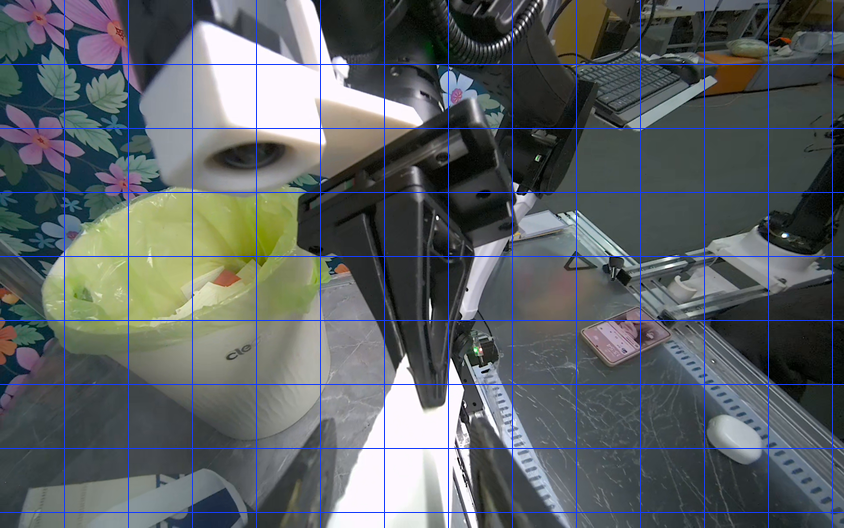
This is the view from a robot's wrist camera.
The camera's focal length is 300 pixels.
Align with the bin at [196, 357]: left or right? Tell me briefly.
Measured against the claw, the bin at [196, 357] lies left.
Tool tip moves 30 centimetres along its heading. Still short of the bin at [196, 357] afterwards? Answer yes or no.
No
